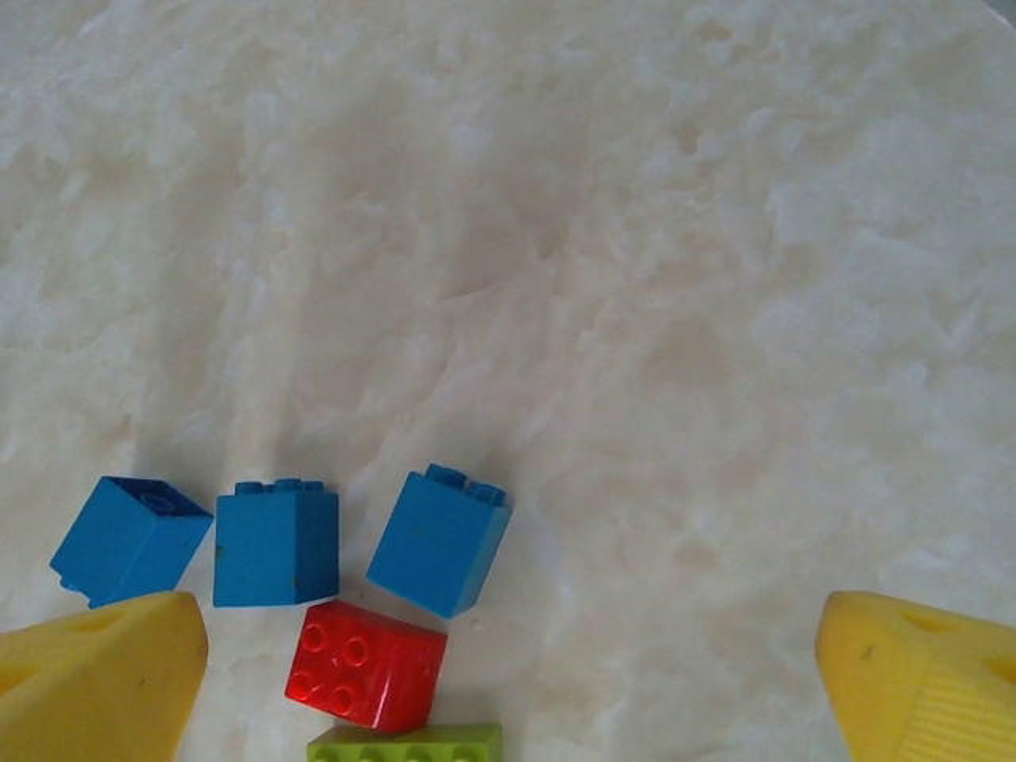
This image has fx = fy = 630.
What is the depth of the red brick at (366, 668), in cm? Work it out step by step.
Physical span ≈ 5.0 cm
Opposite edges: (297, 646), (433, 690)
Span in the image = √((433 − 297)² + (690 − 646)²) = 143 px
Depth = focal length × physical span / span in the image = 630 × 5.0 / 143 = 22.0 cm
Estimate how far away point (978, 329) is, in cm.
21.0
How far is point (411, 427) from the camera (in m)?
0.246
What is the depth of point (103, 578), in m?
0.224
